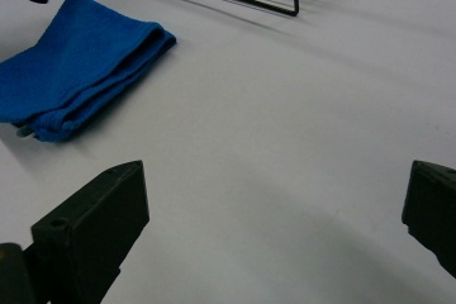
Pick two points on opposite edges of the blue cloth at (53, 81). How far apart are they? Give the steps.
Real size ≈ 13.8 cm
Edge pixels: (7, 122), (127, 17)
Size in the image = √((127 - 7)² + (122 - 17)²) = 159 px
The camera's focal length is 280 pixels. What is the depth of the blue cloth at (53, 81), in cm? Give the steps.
Distance = focal length · real size / size in the image = 280 · 13.8 / 159 = 24.3 cm
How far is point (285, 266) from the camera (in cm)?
13.1
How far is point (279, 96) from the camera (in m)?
0.198
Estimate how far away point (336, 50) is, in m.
0.217
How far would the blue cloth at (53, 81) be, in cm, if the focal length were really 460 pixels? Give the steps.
Distance = focal length · real size / size in the image = 460 · 13.8 / 159 = 39.9 cm
